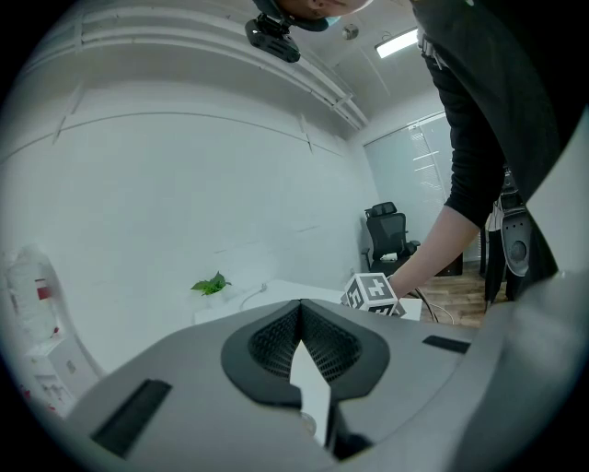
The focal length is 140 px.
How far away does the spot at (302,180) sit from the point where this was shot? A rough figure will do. 142 cm.
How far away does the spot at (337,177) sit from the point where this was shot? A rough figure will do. 194 cm.
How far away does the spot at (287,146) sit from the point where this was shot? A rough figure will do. 136 cm.
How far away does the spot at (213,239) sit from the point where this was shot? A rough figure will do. 80 cm.
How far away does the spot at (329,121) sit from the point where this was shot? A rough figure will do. 221 cm.
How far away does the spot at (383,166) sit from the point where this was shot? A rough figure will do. 221 cm.
